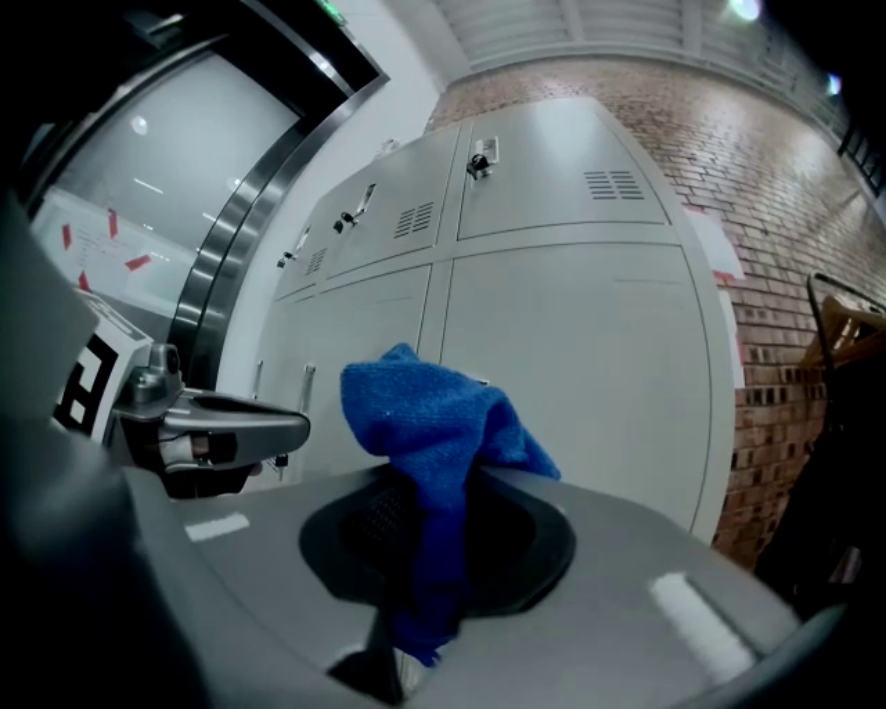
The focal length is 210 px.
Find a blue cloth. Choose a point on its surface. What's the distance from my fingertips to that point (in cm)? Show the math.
Where the fingertips would meet: pixel (431, 451), depth ≈ 10.7 cm
Blue cloth: pixel (429, 417), depth ≈ 7.6 cm
Ahead = object depth - fingertip depth = 7.6 - 10.7 = -3.1 cm
Right of the fingertips ≈ 0.2 cm
Down from the fingertips ≈ -2.9 cm
Total distance = √(ahead² + right² + down²) = √((-3.1)² + 0.2² + (-2.9)²) = 4.2 cm
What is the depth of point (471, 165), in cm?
23.6
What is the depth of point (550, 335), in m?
0.18
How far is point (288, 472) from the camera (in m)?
0.30
